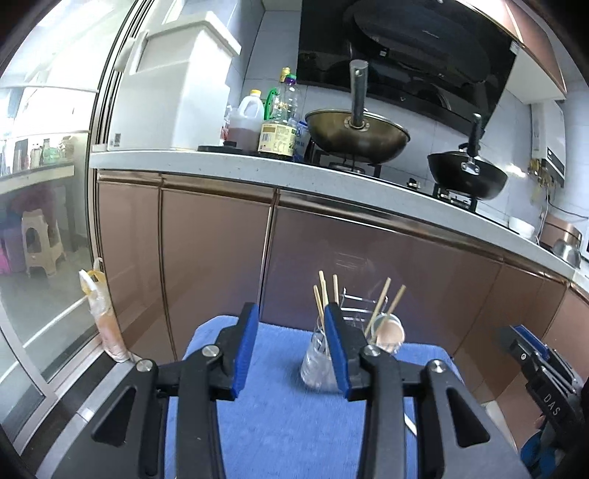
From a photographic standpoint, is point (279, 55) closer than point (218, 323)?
No

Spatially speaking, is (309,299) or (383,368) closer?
(383,368)

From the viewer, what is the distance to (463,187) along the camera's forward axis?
0.546 m

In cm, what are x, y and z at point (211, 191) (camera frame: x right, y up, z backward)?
(-15.7, 11.0, -41.2)

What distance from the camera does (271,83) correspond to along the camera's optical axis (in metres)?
0.806

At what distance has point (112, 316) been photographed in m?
0.590

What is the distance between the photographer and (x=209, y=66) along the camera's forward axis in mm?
400

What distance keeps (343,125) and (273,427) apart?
2.114 ft

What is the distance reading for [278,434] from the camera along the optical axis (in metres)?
0.246

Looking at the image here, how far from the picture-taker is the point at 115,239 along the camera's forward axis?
0.484 meters

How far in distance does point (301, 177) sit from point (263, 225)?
11.5cm

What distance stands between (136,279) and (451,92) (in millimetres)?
1320

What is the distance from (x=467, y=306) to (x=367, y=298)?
0.930ft

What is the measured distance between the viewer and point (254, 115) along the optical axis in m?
0.614

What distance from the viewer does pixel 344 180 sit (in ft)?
1.209

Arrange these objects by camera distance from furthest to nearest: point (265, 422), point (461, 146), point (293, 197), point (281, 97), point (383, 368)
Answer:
point (461, 146) > point (281, 97) > point (293, 197) > point (265, 422) > point (383, 368)

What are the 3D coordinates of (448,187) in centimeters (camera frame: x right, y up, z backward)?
(52.6, 20.3, -60.5)

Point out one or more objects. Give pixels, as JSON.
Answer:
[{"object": "thin wire rack", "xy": [353, 306]}, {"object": "clear glass jar", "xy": [313, 365]}]
